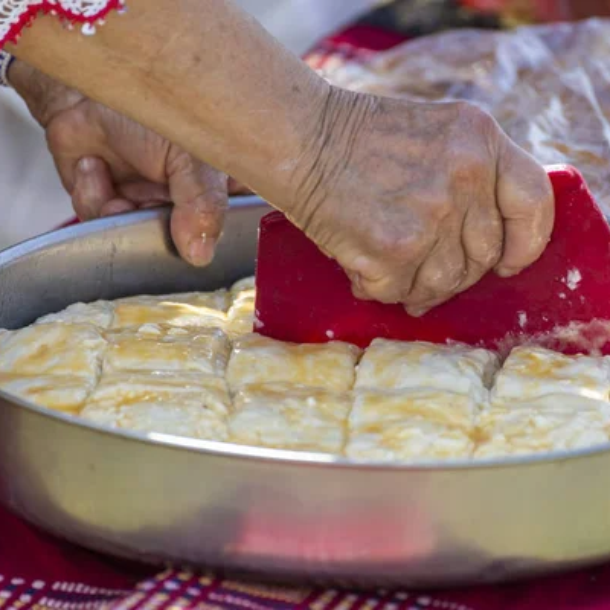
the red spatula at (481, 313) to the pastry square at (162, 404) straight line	17.4 cm
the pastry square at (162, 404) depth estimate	80.1 cm
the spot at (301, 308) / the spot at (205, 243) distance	10.3 cm
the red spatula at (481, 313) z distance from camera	88.4 cm
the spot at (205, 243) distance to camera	97.0 cm
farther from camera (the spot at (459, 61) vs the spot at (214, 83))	the spot at (459, 61)
